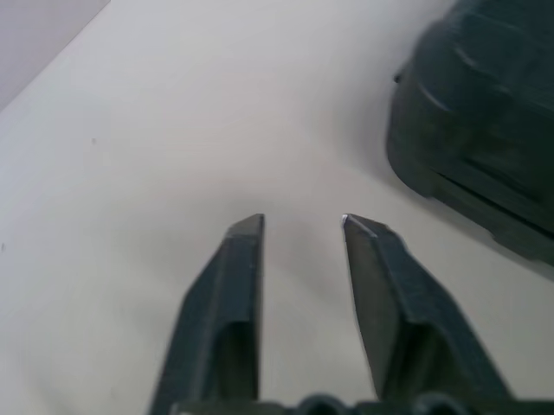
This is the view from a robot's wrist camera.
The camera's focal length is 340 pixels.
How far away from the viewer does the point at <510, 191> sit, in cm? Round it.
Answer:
That's 10 cm.
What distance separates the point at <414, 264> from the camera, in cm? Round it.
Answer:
It's roughly 7 cm from the lens.
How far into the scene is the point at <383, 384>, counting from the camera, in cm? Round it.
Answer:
Approximately 7 cm.
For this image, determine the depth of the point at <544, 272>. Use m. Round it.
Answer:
I'd say 0.11 m.
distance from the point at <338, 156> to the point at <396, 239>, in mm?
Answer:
Just about 66 mm.
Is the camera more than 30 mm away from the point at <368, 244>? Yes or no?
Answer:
yes
